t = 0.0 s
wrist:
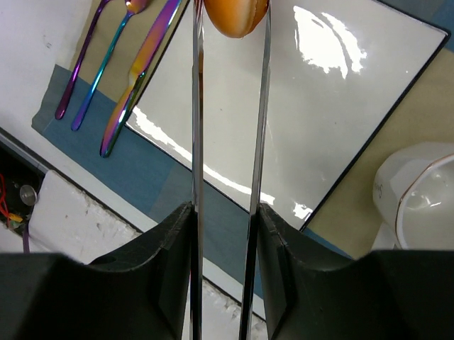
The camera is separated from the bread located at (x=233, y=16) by 0.170 metres.
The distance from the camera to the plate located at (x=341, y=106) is 0.245 metres.
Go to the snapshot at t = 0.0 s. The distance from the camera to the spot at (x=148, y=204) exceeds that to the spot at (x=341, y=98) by 0.088 metres.
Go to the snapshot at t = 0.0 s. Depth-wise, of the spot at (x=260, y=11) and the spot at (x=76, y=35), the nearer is the spot at (x=260, y=11).
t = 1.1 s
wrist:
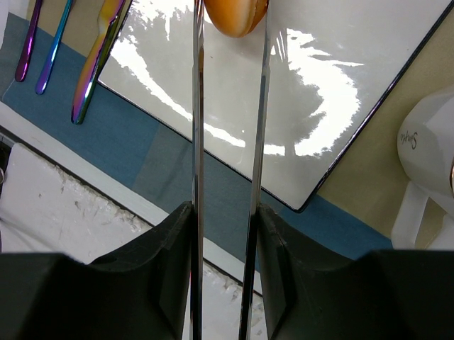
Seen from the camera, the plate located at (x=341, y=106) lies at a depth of 0.211 metres.
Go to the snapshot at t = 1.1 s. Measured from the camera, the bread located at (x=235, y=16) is 0.170 metres away.
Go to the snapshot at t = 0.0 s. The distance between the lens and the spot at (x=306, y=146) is 0.259 metres.
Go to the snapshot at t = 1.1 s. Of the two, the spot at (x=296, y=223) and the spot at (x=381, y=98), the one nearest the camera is the spot at (x=381, y=98).
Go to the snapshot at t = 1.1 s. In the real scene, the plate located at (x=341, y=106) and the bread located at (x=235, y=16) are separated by 0.102 metres, point to point.
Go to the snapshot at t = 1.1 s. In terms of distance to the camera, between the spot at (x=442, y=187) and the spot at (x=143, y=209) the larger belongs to the spot at (x=143, y=209).
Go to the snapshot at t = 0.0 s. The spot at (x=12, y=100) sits 0.374 metres from the camera.
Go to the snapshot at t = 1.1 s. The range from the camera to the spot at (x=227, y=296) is 0.290 metres.
